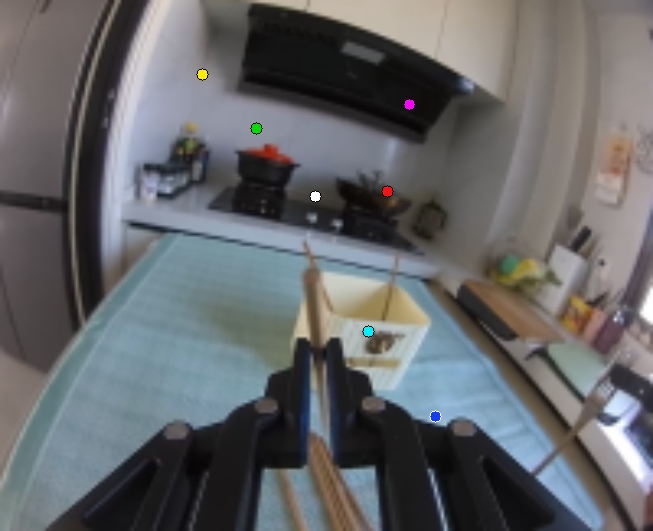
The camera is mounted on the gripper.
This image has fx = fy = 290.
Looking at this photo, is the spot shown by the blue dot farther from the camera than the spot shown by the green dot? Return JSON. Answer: {"answer": false}
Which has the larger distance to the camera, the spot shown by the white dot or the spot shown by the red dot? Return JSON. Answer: {"answer": "spot shown by the white dot"}
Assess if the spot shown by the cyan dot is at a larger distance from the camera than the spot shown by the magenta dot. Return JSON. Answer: {"answer": false}
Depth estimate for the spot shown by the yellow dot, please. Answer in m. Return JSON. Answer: {"answer_m": 1.012}
